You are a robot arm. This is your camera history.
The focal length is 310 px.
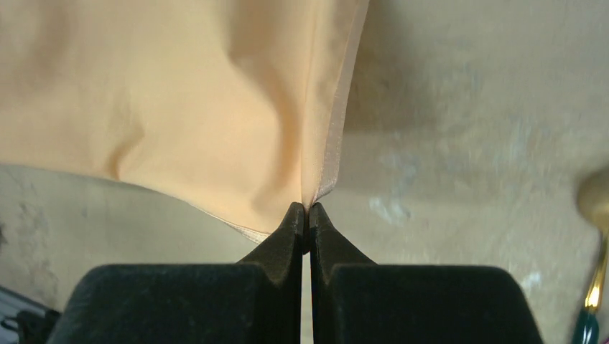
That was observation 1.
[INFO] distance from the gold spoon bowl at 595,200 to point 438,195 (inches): 3.8
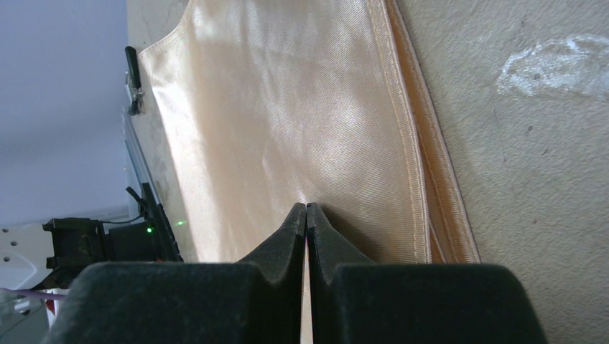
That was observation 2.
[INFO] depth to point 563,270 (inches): 3.0
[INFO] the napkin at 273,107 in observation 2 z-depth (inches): 6.6
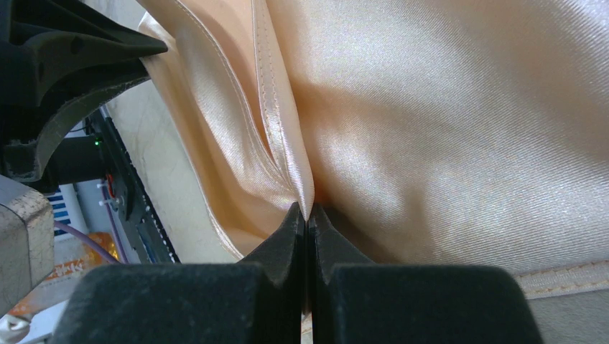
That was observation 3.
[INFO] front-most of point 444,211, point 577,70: point 577,70
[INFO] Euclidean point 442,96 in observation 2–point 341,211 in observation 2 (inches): 2.5
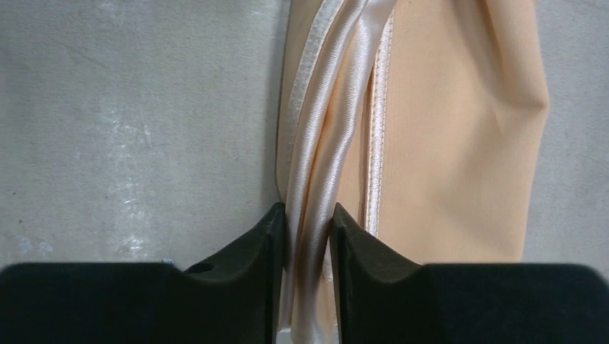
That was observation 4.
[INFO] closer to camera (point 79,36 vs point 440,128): point 79,36
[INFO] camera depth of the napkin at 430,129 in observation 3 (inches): 4.1
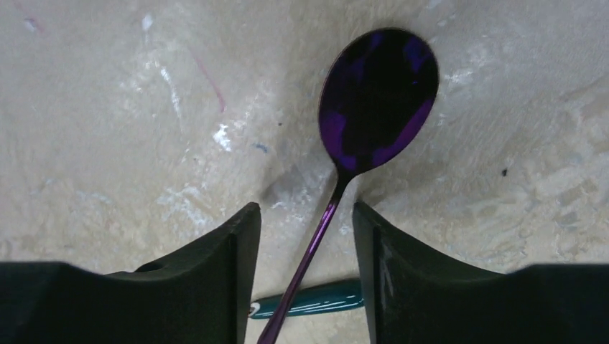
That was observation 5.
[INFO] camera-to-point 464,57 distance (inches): 4.2
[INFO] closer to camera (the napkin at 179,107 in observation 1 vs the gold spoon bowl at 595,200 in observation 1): gold spoon bowl
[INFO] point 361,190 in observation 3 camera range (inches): 5.1
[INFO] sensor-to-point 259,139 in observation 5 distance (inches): 5.4
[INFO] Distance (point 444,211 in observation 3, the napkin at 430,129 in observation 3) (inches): 1.1
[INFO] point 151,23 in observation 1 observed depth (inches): 10.4
